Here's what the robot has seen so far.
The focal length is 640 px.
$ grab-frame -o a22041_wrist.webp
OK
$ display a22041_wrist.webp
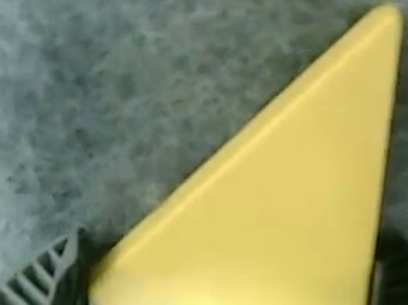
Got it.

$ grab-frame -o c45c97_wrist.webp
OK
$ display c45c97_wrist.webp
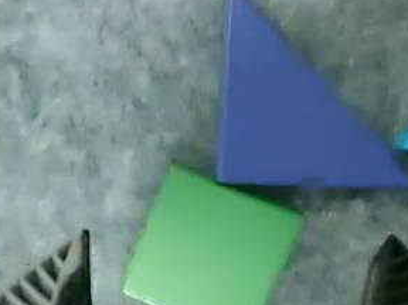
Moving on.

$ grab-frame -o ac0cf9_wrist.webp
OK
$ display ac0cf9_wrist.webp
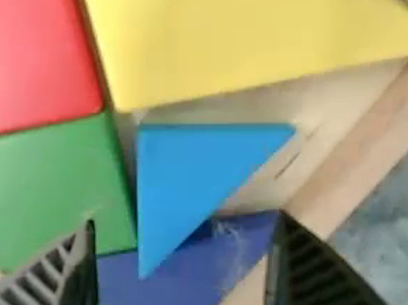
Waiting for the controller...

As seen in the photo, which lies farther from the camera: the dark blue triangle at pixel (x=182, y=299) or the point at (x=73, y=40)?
dark blue triangle at pixel (x=182, y=299)
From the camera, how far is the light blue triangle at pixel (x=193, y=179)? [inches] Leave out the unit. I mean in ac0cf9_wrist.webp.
5.6
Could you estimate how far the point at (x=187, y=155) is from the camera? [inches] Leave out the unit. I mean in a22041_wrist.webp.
4.1
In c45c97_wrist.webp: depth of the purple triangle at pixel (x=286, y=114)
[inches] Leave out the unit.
6.1
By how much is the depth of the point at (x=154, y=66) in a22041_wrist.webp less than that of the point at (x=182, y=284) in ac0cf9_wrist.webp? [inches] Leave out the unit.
2.4
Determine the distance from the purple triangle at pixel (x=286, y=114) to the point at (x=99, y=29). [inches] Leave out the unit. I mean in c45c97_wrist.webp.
2.0
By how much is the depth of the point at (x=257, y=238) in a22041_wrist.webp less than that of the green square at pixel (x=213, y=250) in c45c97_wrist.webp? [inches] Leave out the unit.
2.0
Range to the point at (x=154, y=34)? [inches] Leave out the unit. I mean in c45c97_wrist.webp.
6.4
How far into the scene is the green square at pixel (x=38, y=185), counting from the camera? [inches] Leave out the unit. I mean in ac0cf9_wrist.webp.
5.6
